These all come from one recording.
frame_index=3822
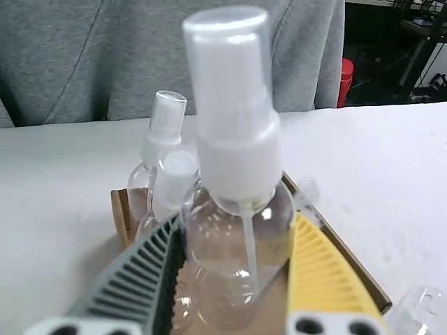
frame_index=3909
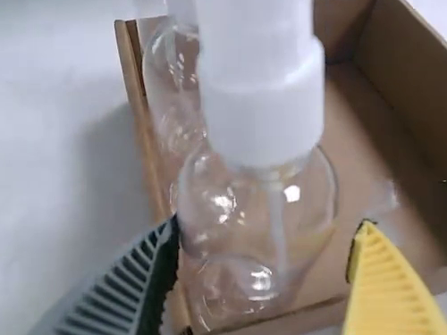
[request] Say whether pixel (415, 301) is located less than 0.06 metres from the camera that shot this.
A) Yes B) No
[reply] B
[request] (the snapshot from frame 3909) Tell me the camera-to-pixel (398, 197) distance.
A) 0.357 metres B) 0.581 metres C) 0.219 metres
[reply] C
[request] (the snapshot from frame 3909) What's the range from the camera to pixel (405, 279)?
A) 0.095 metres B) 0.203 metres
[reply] A
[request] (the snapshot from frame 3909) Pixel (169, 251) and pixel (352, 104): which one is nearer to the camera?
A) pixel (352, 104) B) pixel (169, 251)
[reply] B
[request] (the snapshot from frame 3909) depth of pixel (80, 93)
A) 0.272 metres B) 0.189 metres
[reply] A
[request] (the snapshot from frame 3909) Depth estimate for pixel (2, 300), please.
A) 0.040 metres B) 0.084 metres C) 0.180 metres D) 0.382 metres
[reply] C
